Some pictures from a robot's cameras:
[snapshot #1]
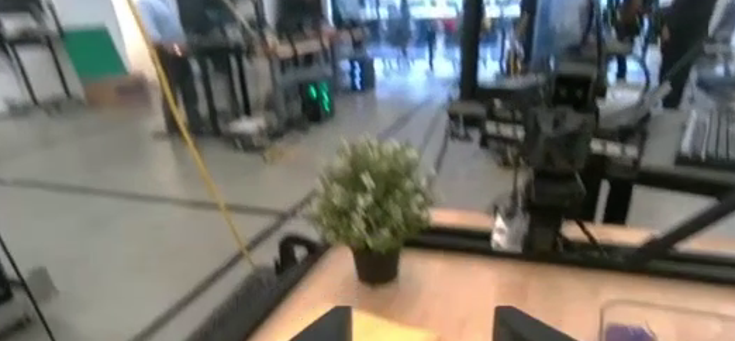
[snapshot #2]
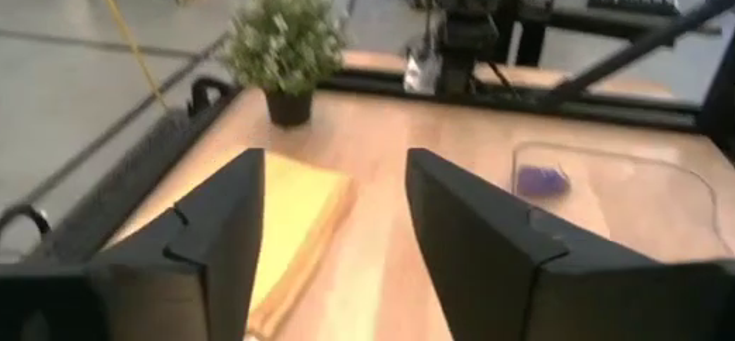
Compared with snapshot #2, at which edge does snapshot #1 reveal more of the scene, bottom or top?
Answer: top
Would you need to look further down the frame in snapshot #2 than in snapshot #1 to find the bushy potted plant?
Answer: no
